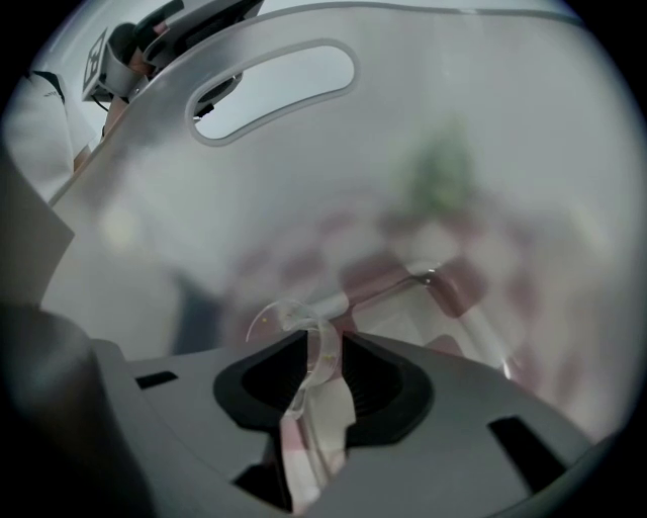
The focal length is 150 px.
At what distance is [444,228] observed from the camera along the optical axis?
18.2cm

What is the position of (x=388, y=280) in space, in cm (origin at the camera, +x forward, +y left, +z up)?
(18.5, -8.2, -3.0)

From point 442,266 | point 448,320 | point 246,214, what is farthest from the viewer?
point 246,214

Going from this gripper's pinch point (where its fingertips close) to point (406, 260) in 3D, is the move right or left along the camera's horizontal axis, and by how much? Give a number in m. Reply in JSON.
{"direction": "right", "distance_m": 0.115}

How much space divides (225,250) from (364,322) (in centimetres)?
23.4

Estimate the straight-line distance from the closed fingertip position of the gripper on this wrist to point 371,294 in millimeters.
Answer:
103

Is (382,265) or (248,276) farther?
(248,276)

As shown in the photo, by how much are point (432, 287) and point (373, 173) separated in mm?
171

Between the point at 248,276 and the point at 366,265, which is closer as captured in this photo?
the point at 366,265

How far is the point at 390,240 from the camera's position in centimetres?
20.5

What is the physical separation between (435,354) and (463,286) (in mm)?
144

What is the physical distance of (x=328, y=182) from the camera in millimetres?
202

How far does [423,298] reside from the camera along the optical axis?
16.0 cm

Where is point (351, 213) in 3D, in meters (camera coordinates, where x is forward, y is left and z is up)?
(0.221, -0.040, 0.065)

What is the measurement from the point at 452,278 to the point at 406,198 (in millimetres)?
128

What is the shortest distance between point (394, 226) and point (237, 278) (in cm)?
26.7

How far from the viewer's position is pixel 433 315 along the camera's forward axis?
14.7cm

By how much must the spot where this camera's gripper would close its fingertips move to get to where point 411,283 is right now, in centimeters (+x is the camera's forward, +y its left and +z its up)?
(6.6, -11.5, 2.0)

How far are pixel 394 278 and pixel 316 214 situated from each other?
0.140 metres

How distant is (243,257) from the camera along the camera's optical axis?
232mm

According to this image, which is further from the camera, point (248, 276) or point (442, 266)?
point (248, 276)

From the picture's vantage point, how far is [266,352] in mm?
69

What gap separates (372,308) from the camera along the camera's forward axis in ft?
0.585

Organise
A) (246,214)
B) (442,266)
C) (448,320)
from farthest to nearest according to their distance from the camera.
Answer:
1. (246,214)
2. (442,266)
3. (448,320)

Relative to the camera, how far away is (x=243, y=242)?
0.225 metres

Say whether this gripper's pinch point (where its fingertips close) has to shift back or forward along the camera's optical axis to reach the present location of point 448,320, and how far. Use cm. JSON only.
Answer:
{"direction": "forward", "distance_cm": 3.1}

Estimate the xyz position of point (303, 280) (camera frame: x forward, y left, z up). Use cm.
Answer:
(22.8, 3.1, -3.5)
